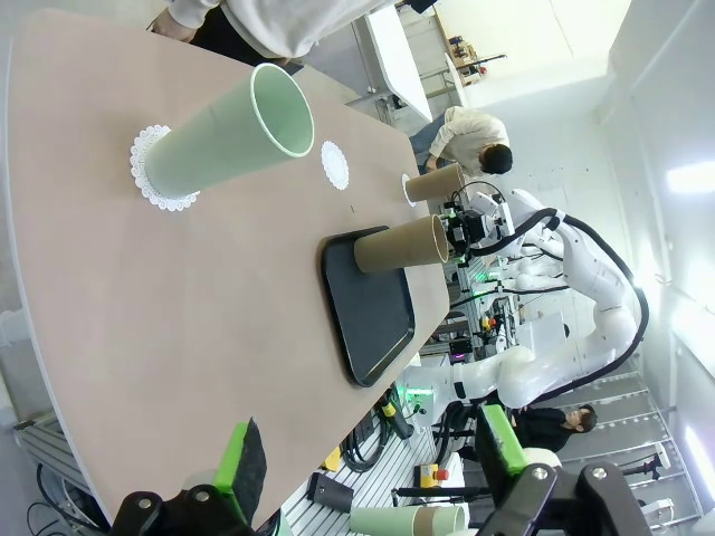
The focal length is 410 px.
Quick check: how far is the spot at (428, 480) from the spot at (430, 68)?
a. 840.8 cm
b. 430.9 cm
b.
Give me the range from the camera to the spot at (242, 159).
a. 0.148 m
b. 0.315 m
b.
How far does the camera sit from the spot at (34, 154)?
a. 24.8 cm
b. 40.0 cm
a.
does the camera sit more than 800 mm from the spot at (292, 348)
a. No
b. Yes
a.
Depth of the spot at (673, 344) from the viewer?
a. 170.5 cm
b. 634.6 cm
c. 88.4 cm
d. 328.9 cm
d.
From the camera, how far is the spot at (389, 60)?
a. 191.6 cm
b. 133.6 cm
b.
